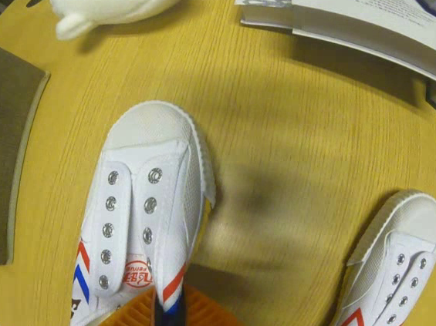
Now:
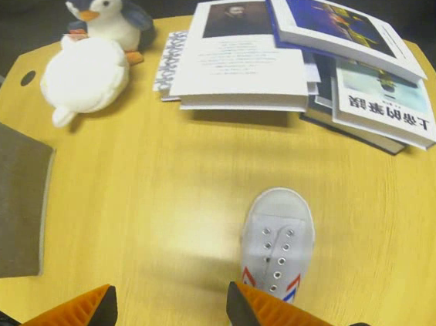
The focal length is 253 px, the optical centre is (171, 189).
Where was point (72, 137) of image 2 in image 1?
[83, 59]
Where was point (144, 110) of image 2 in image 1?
[209, 32]
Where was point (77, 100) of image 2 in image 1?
[103, 1]
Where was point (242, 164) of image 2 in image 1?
[365, 140]
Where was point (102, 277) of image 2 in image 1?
hidden
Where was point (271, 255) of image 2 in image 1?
[395, 293]
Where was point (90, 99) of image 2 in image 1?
[126, 1]
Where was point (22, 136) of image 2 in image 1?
out of view
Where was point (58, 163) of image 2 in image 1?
[52, 95]
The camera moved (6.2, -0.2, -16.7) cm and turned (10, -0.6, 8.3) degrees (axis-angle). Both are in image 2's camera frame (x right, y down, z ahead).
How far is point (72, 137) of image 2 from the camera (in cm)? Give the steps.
In image 1: (83, 59)
Lens distortion: too large to triangulate
Depth by eye ≈ 44.1 cm
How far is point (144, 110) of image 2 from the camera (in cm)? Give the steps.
In image 1: (209, 32)
Lens distortion: too large to triangulate
Depth by eye ≈ 40.8 cm
